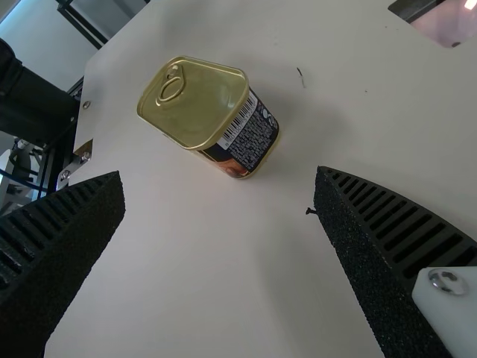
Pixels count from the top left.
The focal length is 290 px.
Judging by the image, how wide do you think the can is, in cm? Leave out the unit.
5.6
